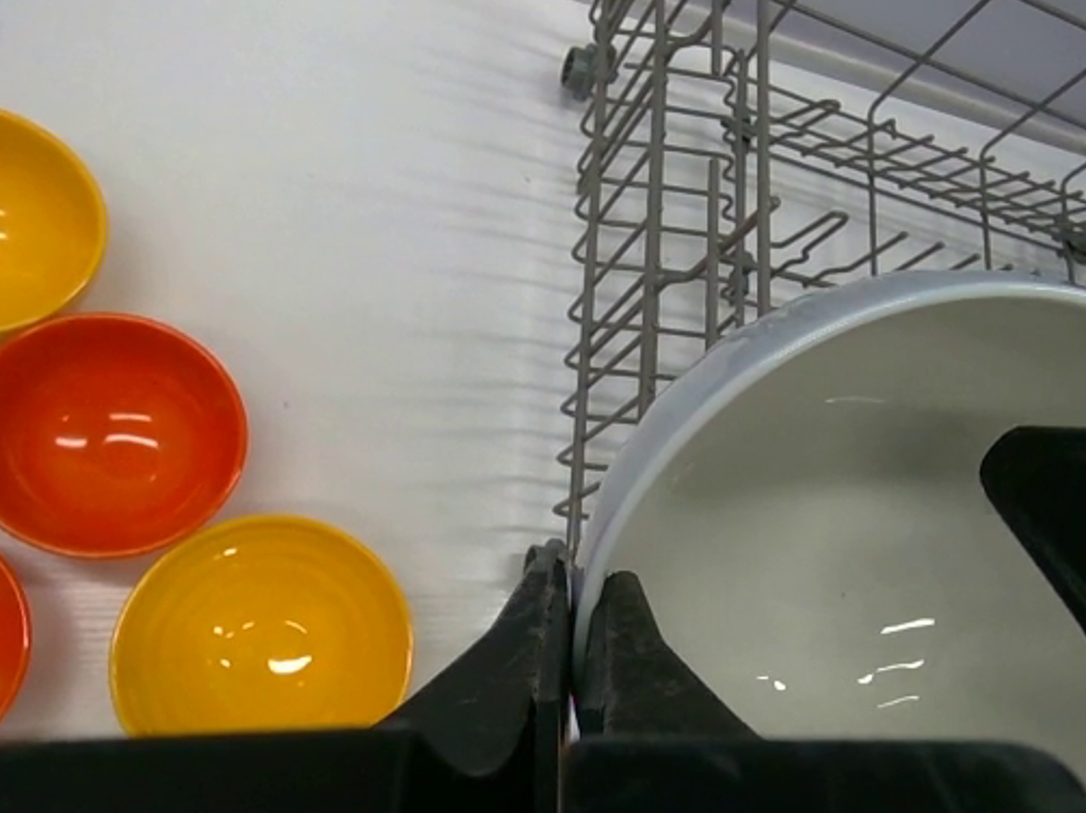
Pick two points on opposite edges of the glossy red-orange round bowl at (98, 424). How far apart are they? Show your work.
True span ≈ 10.7 cm
Edge pixels: (99, 314), (99, 556)
Span in the image = 556 - 314 = 242 px
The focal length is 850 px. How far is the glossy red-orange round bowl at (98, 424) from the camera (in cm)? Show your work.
Depth = focal length · true span / span in the image = 850 · 10.7 / 242 = 37.6 cm
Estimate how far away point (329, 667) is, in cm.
40.0
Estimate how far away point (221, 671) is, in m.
0.382
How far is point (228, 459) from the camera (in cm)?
38.5
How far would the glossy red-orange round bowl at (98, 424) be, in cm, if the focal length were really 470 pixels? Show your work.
Depth = focal length · true span / span in the image = 470 · 10.7 / 242 = 20.8 cm
